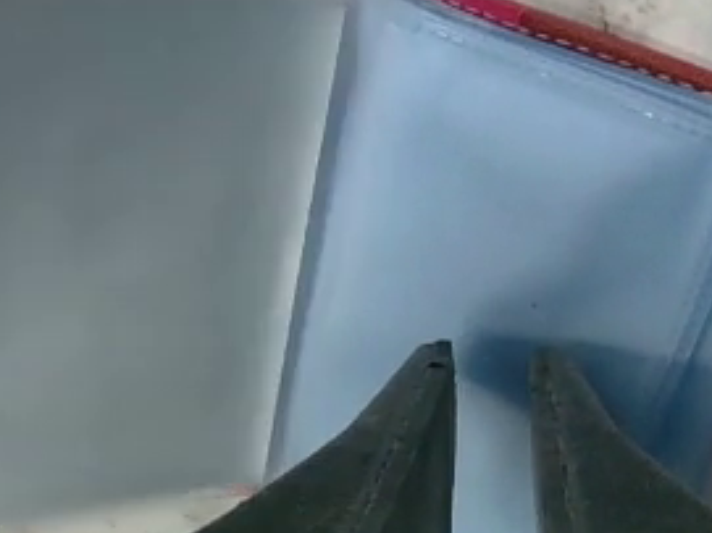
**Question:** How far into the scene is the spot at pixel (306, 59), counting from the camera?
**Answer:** 6.2 inches

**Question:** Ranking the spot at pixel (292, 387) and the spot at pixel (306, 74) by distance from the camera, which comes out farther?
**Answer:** the spot at pixel (292, 387)

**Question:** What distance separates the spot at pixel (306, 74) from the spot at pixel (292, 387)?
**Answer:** 2.2 inches

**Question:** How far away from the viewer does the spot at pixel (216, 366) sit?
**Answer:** 6.9 inches

